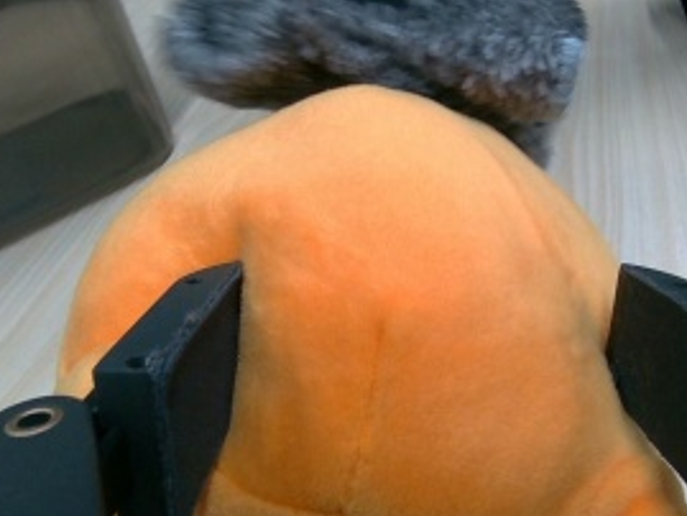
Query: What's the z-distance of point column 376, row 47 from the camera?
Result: Roughly 5.2 inches.
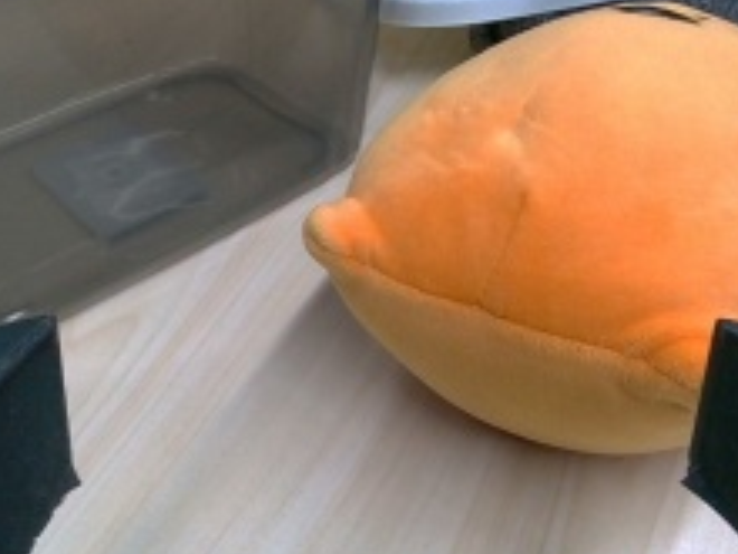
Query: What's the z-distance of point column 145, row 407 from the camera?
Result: Roughly 8.8 inches.
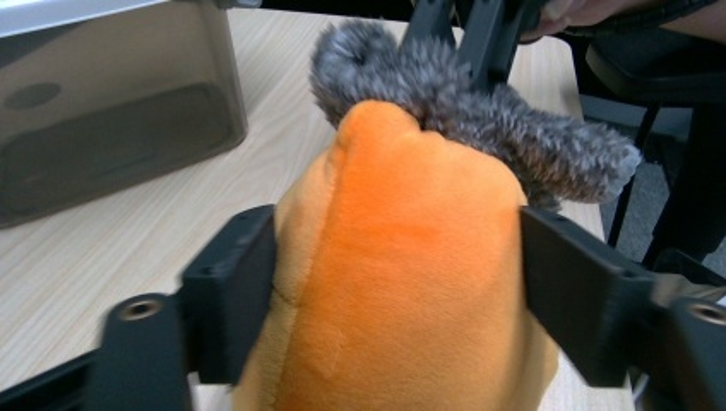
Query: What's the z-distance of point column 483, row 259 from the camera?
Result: Roughly 3.8 inches.
